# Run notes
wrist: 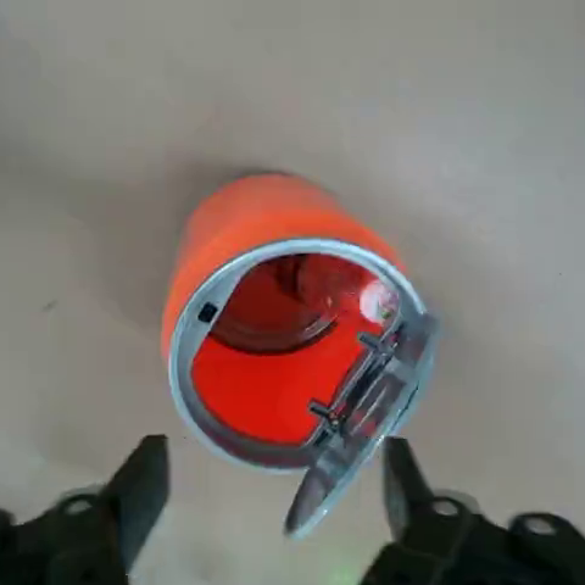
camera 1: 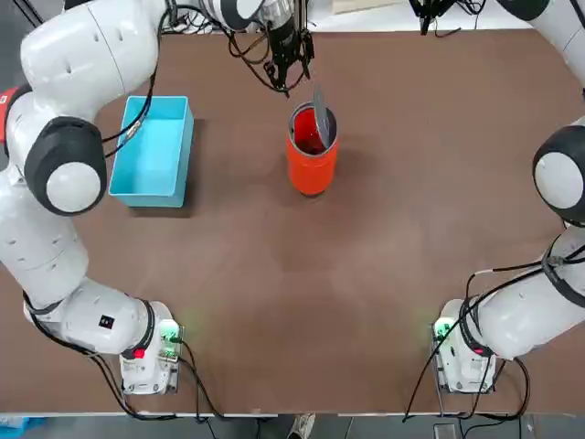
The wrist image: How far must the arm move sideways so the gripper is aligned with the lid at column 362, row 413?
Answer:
42 millimeters right
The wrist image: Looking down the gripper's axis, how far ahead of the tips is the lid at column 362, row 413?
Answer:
125 millimeters
